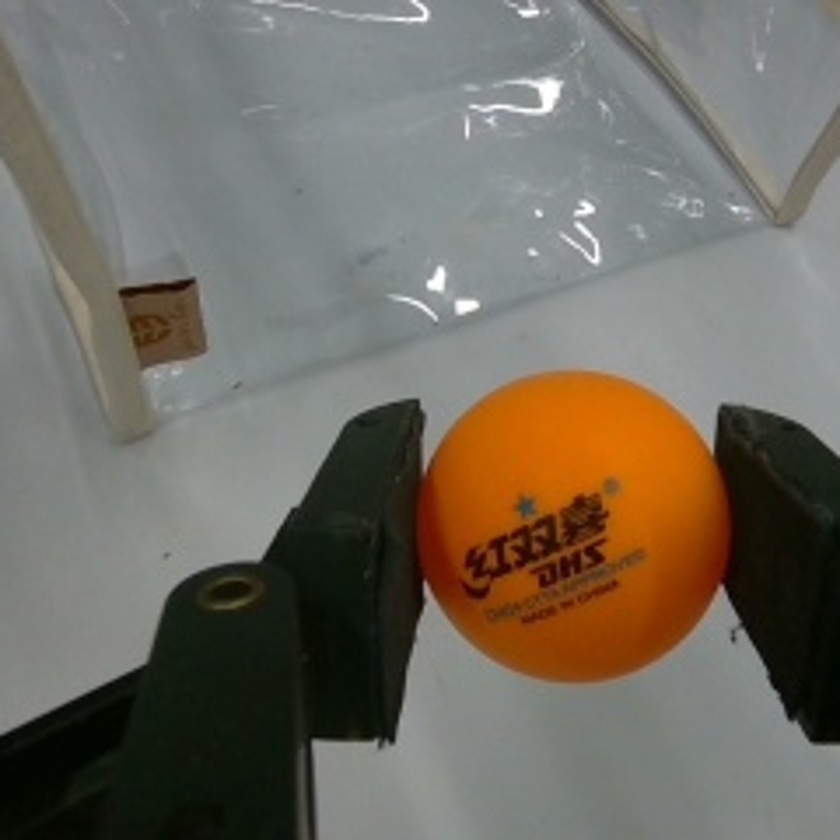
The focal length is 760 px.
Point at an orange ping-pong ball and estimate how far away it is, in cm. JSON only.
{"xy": [572, 523], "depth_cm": 7.1}
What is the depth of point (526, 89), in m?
0.307
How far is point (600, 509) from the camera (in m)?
0.071
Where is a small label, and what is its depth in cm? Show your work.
Pixel: (155, 320)
Opposite edges: (132, 328), (201, 316)
Size in the image = √((201 − 132)² + (328 − 316)²) = 70 px
True size ≈ 1.6 cm
Depth = focal length × true size / size in the image = 760 × 1.6 / 70 = 17.4 cm
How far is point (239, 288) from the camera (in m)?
0.243
